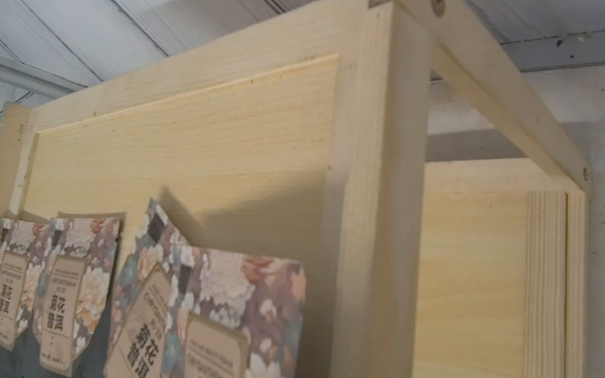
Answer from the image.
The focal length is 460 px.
**What's the distance to the spot at pixel [161, 356] from the camera position?**
15.5 cm

**Can you see whether the spot at pixel [383, 231] or the spot at pixel [36, 1] is farther from the camera?**
The spot at pixel [36, 1]

**I need the actual distance from the spot at pixel [383, 231] to the spot at pixel [295, 316], not the on-screen one.**
2.6 cm

**How far away does the spot at pixel [390, 100] sit from the point where this was shot?**
10.6 cm

**What distance separates the spot at pixel [263, 1] from the camera?**
33.6 cm

